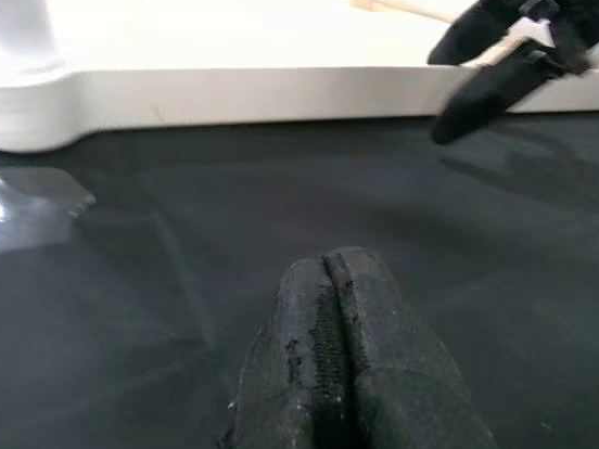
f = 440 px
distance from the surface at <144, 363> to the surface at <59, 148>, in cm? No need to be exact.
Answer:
Around 10 cm.
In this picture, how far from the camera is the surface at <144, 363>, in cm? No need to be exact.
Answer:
12 cm from the camera.
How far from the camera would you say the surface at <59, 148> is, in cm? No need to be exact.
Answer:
17 cm or so.
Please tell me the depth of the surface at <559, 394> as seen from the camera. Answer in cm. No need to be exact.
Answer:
It's 14 cm away.
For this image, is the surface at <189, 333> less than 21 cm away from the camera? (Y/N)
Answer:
Y
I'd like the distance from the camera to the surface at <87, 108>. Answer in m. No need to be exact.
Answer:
0.20 m or so.
